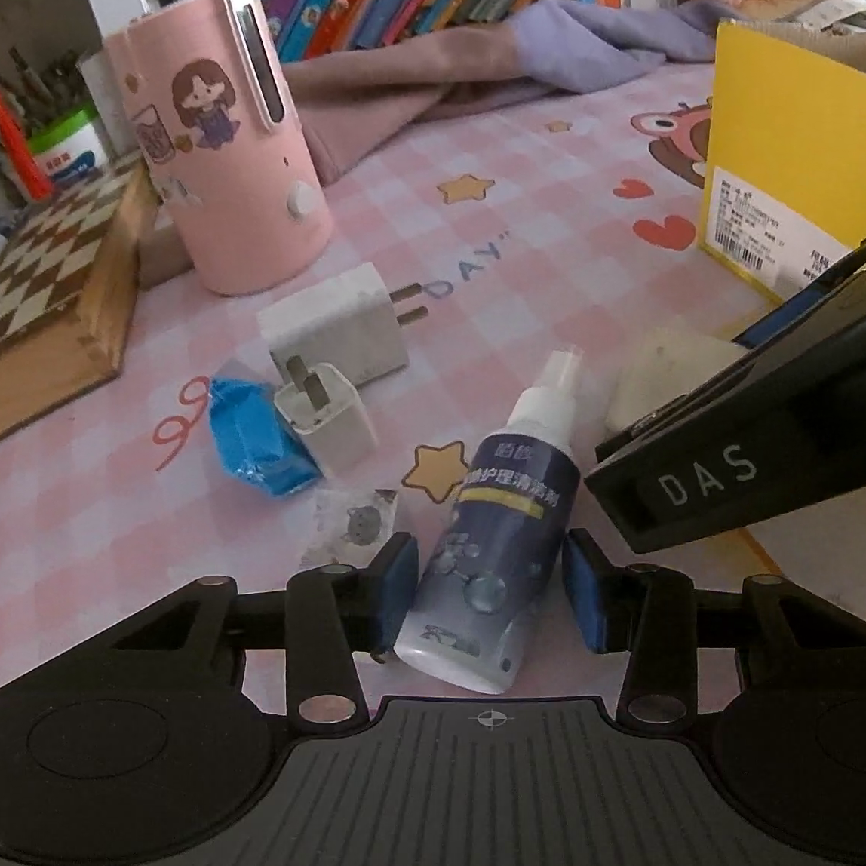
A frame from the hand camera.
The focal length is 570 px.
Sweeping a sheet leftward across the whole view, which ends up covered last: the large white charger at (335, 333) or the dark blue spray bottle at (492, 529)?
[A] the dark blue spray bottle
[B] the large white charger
[B]
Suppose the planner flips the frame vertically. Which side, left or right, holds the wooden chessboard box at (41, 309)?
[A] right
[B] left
[B]
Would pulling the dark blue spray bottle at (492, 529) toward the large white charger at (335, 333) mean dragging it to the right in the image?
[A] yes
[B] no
[B]
